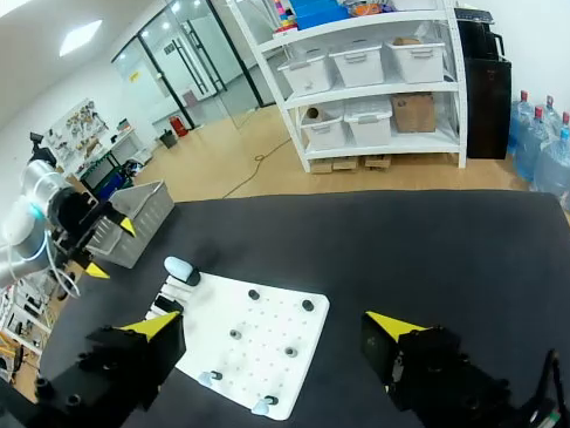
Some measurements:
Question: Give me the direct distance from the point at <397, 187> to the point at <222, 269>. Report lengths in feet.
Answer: about 4.3 ft

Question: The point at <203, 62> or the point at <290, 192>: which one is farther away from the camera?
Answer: the point at <203, 62>

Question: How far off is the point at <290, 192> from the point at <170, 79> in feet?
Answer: about 10.9 ft

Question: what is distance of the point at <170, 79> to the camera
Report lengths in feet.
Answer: about 11.1 ft

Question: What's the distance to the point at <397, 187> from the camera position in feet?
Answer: about 4.6 ft

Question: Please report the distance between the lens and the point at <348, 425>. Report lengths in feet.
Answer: about 0.6 ft

